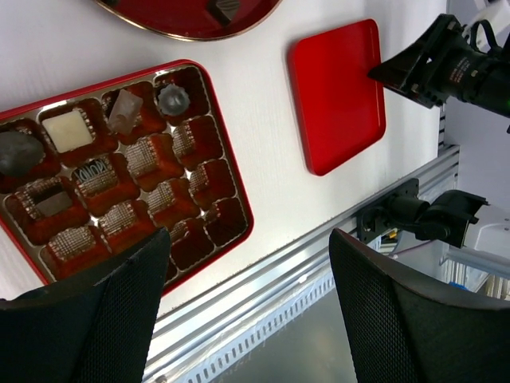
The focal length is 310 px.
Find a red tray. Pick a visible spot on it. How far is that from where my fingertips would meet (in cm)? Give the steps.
Where the fingertips would meet: pixel (248, 231), depth ≈ 14.9 cm
Red tray: pixel (339, 103), depth ≈ 45.7 cm
Forward = object depth - fingertip depth = 45.7 - 14.9 = 30.8 cm
Right of the fingertips ≈ 12.5 cm
Down from the fingertips ≈ -15.0 cm
Distance = √(forward² + right² + down²) = √(30.8² + 12.5² + (-15.0)²) = 36.5 cm
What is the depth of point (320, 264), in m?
0.51
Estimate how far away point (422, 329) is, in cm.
6.4
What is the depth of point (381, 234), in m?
0.61
